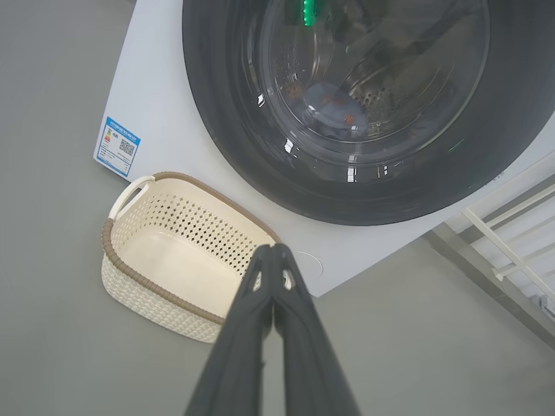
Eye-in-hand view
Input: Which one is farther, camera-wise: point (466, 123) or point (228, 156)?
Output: point (228, 156)
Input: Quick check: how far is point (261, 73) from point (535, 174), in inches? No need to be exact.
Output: 54
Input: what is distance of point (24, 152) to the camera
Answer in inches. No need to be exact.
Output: 18
